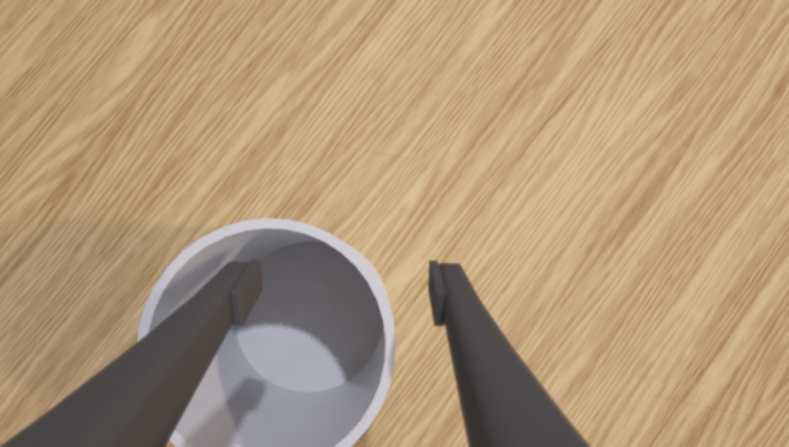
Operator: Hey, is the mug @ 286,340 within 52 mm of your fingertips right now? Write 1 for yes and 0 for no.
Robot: 0
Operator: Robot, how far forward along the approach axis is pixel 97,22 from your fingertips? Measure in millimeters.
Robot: Roughly 153 mm.
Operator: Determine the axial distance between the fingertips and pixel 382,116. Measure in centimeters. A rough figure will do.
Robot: 14 cm ahead.
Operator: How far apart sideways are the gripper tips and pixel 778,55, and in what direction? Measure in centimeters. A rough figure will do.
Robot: Should be 22 cm to the right.
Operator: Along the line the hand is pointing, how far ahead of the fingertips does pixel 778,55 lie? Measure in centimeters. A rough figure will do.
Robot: Roughly 15 cm.
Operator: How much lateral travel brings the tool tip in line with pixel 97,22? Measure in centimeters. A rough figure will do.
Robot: Should be 14 cm to the left.
